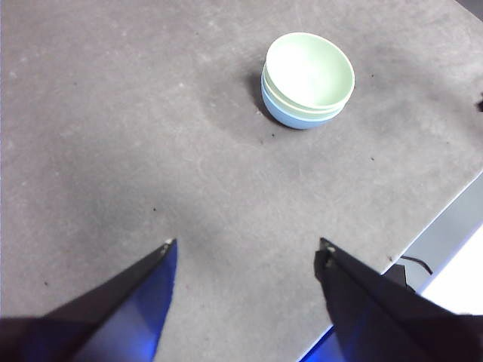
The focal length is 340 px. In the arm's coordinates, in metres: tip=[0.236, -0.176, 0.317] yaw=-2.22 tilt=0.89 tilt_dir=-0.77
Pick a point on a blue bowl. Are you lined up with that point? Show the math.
Blue bowl: pixel (294, 121)
Going straight down, the gripper lands at: (208, 338)
Offset right in the image ≈ 0.114 m
Offset up in the image ≈ 0.300 m
Image right, in the arm's axes = (cos(yaw), sin(yaw)) = (cos(-2.22), sin(-2.22)) = (-0.605, -0.797)
Image up, in the arm's axes = (-sin(yaw), cos(yaw)) = (0.797, -0.605)
Move = offset right · image right + offset up · image up = 0.114 · (-0.605, -0.797) + 0.300 · (0.797, -0.605) = (0.170, -0.272) m
Goal = tip + move = (0.236, -0.176) + (0.170, -0.272) = (0.406, -0.448) m
Length of the move = √(0.170² + (-0.272)²) = 0.321 m
Lined up (within 0.02 m)? 0.321 ≥ 0.02, so no
